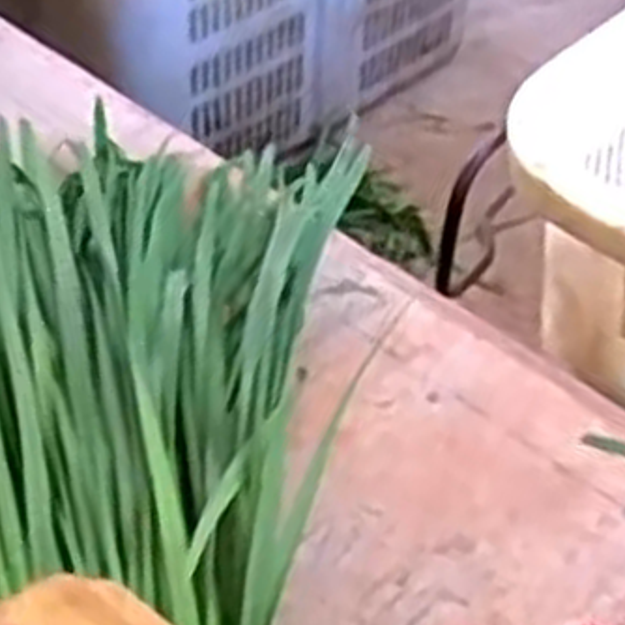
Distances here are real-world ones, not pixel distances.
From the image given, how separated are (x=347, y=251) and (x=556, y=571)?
17.4cm

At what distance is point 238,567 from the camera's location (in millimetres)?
455

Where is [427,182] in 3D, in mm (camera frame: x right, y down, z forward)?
(93, -106, 1192)

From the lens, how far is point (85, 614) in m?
0.342

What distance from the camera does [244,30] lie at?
1.103 meters

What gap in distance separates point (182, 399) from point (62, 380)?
4.3cm

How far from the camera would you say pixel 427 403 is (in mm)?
560

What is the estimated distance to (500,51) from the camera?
4.406 feet

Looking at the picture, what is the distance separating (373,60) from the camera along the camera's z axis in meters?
1.245

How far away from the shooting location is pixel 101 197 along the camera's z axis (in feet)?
1.970

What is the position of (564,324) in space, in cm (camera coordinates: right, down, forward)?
(13.0, 0.6, 77.3)

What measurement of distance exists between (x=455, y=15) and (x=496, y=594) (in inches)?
34.43

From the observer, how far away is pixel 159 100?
3.639 ft

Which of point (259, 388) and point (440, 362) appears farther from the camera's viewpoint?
point (440, 362)

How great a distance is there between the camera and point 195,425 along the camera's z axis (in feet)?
1.627

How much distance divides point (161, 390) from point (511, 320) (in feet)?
2.145

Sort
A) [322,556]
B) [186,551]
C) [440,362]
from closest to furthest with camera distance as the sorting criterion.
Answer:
1. [186,551]
2. [322,556]
3. [440,362]

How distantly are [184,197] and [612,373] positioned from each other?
0.262 metres

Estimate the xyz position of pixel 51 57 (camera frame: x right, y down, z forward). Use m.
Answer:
(-0.131, -0.128, 0.716)

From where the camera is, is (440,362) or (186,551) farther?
(440,362)

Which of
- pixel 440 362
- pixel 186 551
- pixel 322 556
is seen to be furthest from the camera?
pixel 440 362

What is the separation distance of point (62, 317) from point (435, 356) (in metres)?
0.148
